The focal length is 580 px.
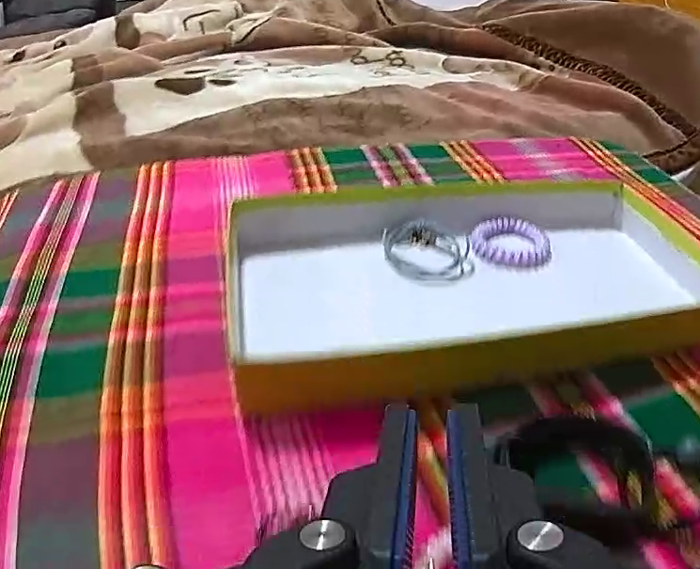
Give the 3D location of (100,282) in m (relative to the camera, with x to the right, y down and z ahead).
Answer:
(-0.153, 0.000, 0.330)

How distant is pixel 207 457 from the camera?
0.23m

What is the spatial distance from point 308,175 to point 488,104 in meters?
0.47

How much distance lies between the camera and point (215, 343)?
28.8 cm

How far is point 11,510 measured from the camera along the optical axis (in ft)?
0.64

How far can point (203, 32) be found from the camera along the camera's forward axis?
1212 mm

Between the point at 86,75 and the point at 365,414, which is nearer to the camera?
the point at 365,414

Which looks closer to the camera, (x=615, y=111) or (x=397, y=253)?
(x=397, y=253)

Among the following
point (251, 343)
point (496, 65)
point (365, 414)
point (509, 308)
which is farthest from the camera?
point (496, 65)

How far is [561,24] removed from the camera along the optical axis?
38.68 inches

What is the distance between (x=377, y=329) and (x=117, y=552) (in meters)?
0.17

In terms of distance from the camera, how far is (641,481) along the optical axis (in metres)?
0.21

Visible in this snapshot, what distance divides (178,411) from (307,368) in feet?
0.22

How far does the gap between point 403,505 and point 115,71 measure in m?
1.00

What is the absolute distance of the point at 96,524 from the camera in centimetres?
19.7

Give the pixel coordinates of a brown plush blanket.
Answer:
[257,66]

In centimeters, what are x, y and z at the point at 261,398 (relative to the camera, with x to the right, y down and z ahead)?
(-3.9, 4.8, 24.3)

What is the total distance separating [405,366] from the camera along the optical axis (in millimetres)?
245
